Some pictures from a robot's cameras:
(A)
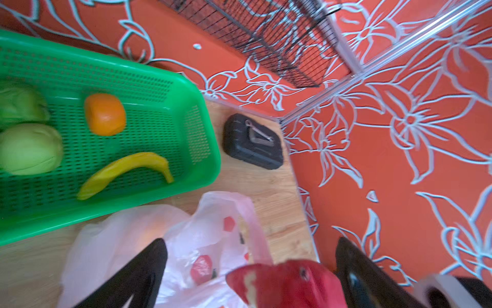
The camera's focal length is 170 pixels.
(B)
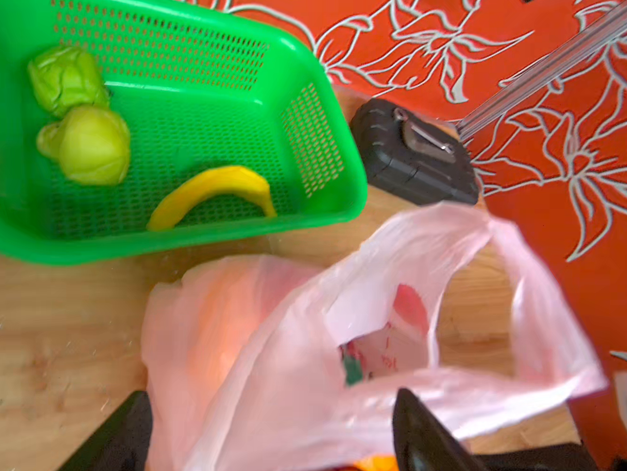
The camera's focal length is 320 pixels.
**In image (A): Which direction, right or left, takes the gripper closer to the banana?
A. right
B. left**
B. left

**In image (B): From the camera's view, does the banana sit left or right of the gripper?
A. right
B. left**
B. left

